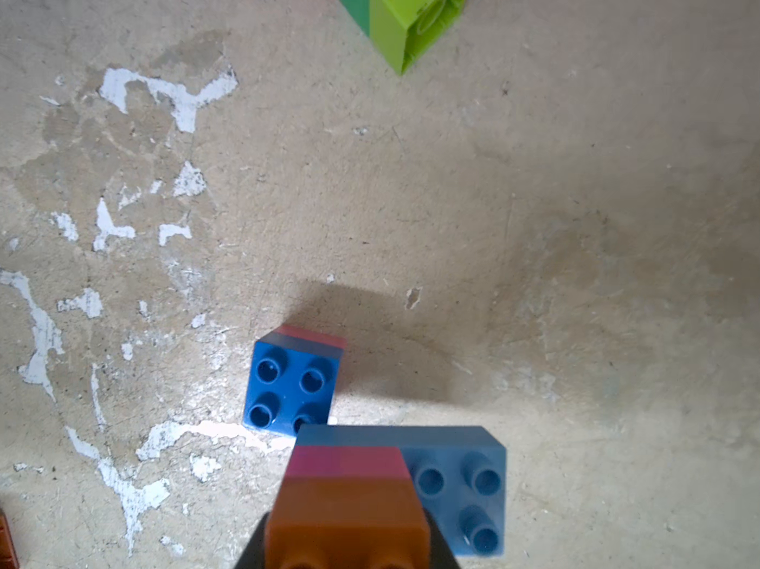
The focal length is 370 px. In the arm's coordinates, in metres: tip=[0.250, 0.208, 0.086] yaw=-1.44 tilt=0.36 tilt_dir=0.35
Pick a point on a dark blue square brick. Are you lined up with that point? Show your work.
Dark blue square brick: pixel (294, 371)
Spot straight below the gripper: (342, 532)
Error right in the picture: about -0.020 m
Error up in the picture: about 0.030 m
Picture right, in the arm's axes = (cos(yaw), sin(yaw)) = (cos(-1.44), sin(-1.44)) = (0.130, -0.991)
Picture up, in the arm's axes = (-sin(yaw), cos(yaw)) = (0.991, 0.130)
Move = error right * picture right + error up * picture up = -0.020 * (0.130, -0.991) + 0.030 * (0.991, 0.130) = (0.027, 0.024) m
New position = tip + move = (0.250, 0.208) + (0.027, 0.024) = (0.277, 0.232) m
Length of the move = sqrt(0.027^2 + 0.024^2) = 0.036 m
Lined up (within 0.02 m)? 0.036 >= 0.02, so no
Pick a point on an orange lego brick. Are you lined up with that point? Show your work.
Orange lego brick: pixel (348, 529)
Spot straight below the gripper: (342, 532)
Error right in the picture: about 0.003 m
Error up in the picture: about 0.017 m
Picture right, in the arm's axes = (cos(yaw), sin(yaw)) = (cos(-1.44), sin(-1.44)) = (0.130, -0.991)
Picture up, in the arm's axes = (-sin(yaw), cos(yaw)) = (0.991, 0.130)
Move = error right * picture right + error up * picture up = 0.003 * (0.130, -0.991) + 0.017 * (0.991, 0.130) = (0.017, -0.001) m
New position = tip + move = (0.250, 0.208) + (0.017, -0.001) = (0.267, 0.207) m
Length of the move = sqrt(0.017^2 + (-0.001)^2) = 0.017 m
Lined up (within 0.02 m)? 0.017 < 0.02, so yes
